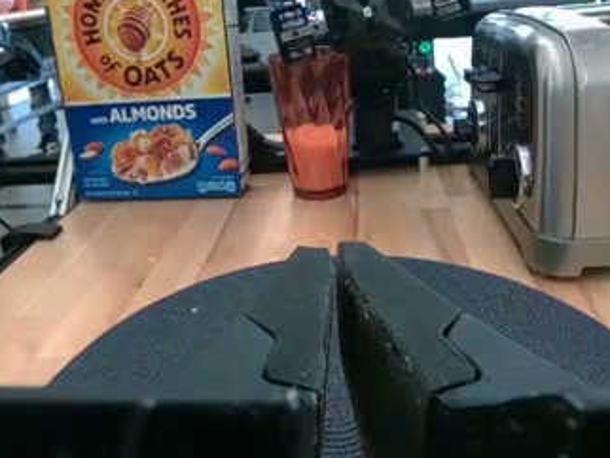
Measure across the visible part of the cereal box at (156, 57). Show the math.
Actual size: about 20.9 cm
Edge pixels: (58, 67), (237, 49)
Size in pixels = sqrt((237 - 58)^2 + (67 - 49)^2) = 180 px
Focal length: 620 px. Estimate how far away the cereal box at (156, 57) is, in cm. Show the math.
Depth = focal length * actual size / size in pixels = 620 * 20.9 / 180 = 72.0 cm
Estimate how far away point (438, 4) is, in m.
0.569
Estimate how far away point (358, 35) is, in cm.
55.0
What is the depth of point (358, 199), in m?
0.666
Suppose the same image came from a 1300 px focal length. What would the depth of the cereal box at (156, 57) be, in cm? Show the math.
Depth = focal length * actual size / size in pixels = 1300 * 20.9 / 180 = 150.9 cm
